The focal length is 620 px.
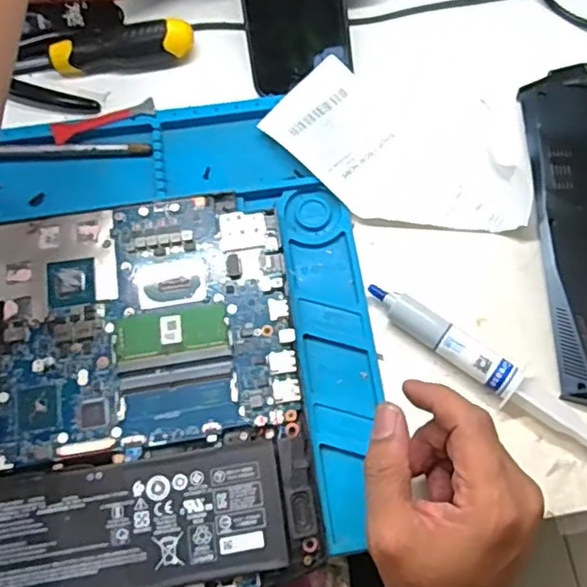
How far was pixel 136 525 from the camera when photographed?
0.360 metres

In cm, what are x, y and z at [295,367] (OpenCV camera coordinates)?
(0.3, 4.6, 38.6)

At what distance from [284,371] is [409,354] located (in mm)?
83

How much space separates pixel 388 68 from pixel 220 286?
0.214m

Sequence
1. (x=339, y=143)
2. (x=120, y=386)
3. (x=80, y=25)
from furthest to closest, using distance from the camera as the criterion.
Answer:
(x=80, y=25), (x=339, y=143), (x=120, y=386)

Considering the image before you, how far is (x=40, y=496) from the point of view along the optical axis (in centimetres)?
37.1

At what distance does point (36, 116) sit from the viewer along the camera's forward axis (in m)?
0.492

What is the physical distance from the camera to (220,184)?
0.452m

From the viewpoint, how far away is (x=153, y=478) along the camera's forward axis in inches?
14.46

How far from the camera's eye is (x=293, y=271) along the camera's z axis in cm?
42.2

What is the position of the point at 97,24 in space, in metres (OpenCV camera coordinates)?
(-0.153, -0.213, 0.513)

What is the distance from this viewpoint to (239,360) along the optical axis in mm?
388

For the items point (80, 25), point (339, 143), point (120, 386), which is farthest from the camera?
point (80, 25)

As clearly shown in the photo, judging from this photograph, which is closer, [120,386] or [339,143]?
[120,386]

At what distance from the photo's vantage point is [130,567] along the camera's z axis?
0.354m

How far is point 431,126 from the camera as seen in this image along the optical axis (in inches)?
17.88

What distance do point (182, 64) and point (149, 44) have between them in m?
0.029

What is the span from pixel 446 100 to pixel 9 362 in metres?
0.351

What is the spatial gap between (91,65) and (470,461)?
1.285 ft

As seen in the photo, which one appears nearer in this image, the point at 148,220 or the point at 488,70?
the point at 148,220

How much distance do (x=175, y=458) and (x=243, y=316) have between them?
9.4 cm

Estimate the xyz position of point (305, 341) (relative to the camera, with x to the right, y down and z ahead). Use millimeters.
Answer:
(10, 31, 403)
